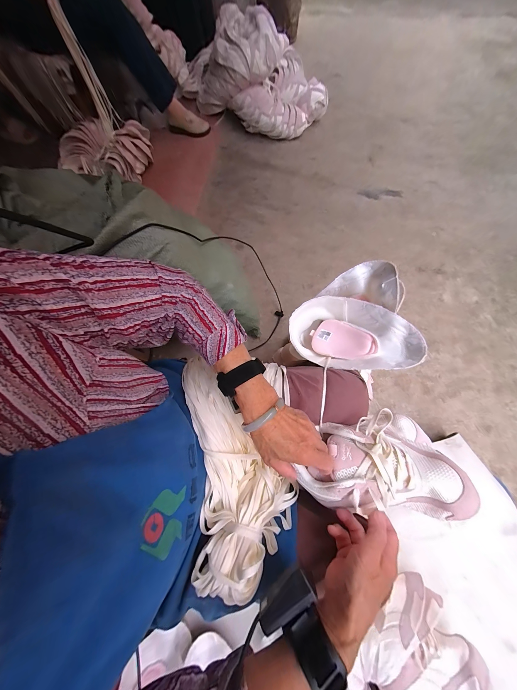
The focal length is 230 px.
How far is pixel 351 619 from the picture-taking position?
0.23 m

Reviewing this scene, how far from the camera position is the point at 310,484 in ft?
1.09

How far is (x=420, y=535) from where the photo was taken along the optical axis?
691 millimetres

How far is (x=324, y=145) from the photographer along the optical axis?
123.0 cm

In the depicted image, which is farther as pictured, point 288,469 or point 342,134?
point 342,134

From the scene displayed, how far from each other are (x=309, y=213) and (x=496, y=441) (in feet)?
3.70

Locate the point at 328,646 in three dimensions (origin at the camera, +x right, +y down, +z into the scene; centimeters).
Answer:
(7.0, 30.0, 22.6)

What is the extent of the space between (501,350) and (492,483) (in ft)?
1.59

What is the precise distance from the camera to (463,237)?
3.398ft

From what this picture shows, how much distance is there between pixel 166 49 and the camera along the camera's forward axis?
1.15 metres

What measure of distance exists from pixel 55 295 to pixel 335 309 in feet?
1.55

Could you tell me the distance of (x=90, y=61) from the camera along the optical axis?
1070 millimetres

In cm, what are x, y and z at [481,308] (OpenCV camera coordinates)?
(92.3, -15.0, 93.9)

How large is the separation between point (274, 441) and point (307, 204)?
113.1cm

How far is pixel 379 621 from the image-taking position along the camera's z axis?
1.658 feet

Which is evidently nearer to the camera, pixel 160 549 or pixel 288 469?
pixel 160 549

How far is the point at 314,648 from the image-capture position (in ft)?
0.76

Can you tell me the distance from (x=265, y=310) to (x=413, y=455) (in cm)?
69.3

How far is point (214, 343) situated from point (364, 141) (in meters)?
1.55

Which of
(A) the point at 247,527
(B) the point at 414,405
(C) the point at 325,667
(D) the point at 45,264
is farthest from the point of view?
(B) the point at 414,405

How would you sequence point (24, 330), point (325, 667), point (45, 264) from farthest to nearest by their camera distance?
point (325, 667) → point (45, 264) → point (24, 330)

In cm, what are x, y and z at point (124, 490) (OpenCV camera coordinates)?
(-12.4, 13.5, 21.0)

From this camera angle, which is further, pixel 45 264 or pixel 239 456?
pixel 239 456
